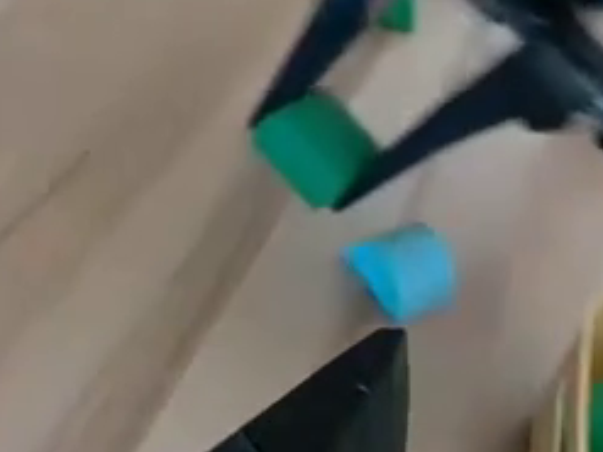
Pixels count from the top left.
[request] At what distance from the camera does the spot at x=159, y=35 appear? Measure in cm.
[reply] 36.6 cm.
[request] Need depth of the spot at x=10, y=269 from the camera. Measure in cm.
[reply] 26.8 cm.
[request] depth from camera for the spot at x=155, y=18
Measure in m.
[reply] 0.374 m.
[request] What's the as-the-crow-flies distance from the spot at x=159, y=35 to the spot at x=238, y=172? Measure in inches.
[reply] 3.3 in.
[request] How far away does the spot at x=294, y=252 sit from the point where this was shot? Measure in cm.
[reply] 30.0 cm.
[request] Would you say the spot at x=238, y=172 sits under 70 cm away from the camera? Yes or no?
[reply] Yes.
